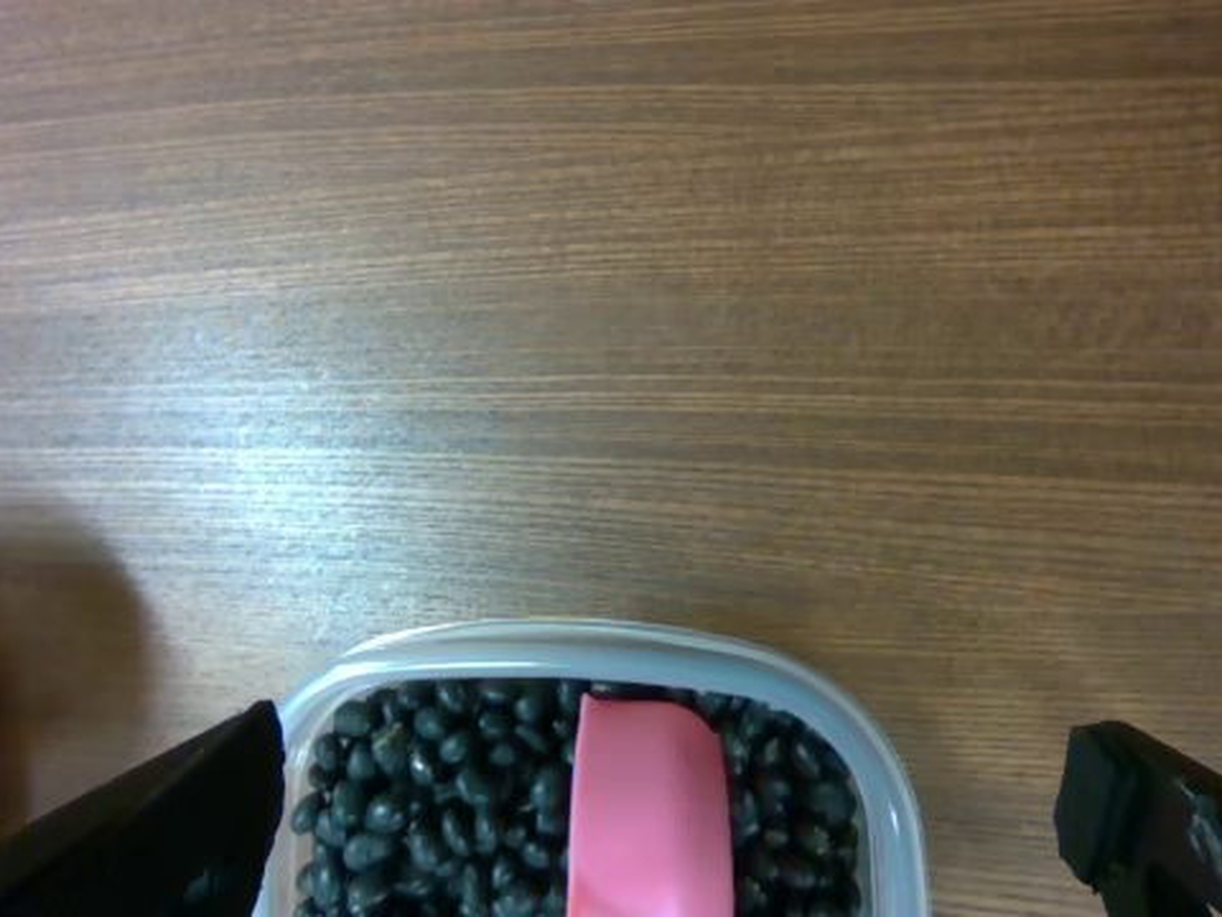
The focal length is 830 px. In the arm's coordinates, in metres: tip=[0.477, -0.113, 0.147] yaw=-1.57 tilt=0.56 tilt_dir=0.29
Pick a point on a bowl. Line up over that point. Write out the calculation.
Bowl: pixel (604, 650)
Going straight down, the gripper lands at: (756, 657)
Offset right in the picture: about -0.035 m
Offset up in the picture: about 0.000 m
Picture right, in the arm's axes = (cos(yaw), sin(yaw)) = (cos(-1.57), sin(-1.57)) = (0.001, -1.000)
Picture up, in the arm's axes = (-sin(yaw), cos(yaw)) = (1.000, 0.001)
Move = offset right * picture right + offset up * picture up = -0.035 * (0.001, -1.000) + 0.000 * (1.000, 0.001) = (0.000, 0.035) m
Target = tip + move = (0.477, -0.113) + (0.000, 0.035) = (0.477, -0.078) m
Length of the move = sqrt(0.000^2 + 0.035^2) = 0.035 m
Already lined up (within 0.02 m)? 0.035 >= 0.02, so no
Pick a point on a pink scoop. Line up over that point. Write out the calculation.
Pink scoop: pixel (650, 831)
Going straight down, the gripper lands at: (756, 657)
Offset right in the picture: about -0.023 m
Offset up in the picture: about -0.038 m
Picture right, in the arm's axes = (cos(yaw), sin(yaw)) = (cos(-1.57), sin(-1.57)) = (0.001, -1.000)
Picture up, in the arm's axes = (-sin(yaw), cos(yaw)) = (1.000, 0.001)
Move = offset right * picture right + offset up * picture up = -0.023 * (0.001, -1.000) + (-0.038) * (1.000, 0.001) = (-0.038, 0.023) m
Target = tip + move = (0.477, -0.113) + (-0.038, 0.023) = (0.439, -0.090) m
Length of the move = sqrt((-0.038)^2 + 0.023^2) = 0.044 m
Already lined up (within 0.02 m)? 0.044 >= 0.02, so no
